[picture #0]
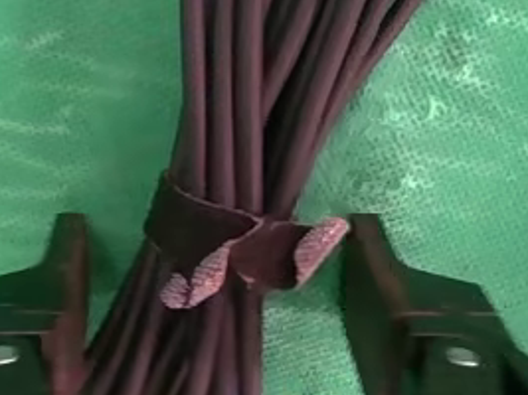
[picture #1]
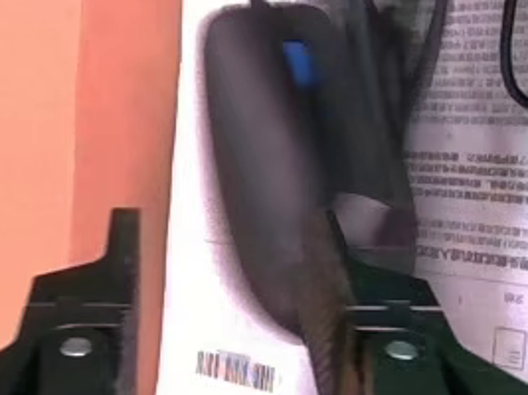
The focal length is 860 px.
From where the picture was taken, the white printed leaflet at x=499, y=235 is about 10.0 inches away.
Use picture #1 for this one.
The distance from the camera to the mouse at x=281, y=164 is 9.6 inches.
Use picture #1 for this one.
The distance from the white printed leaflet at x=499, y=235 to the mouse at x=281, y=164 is 2.6 inches.
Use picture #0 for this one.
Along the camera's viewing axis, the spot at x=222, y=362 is 6.3 inches out.
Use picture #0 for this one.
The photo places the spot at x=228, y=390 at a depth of 6.4 inches.
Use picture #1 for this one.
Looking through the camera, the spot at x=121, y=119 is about 12.1 inches away.
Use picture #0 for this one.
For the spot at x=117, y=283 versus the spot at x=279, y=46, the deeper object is the spot at x=117, y=283.
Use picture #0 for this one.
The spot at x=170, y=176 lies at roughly 6.0 inches from the camera.
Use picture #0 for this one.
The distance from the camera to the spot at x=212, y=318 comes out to 6.1 inches.
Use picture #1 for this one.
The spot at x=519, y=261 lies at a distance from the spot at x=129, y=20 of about 6.1 inches.
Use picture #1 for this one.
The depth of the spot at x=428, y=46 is 10.3 inches.
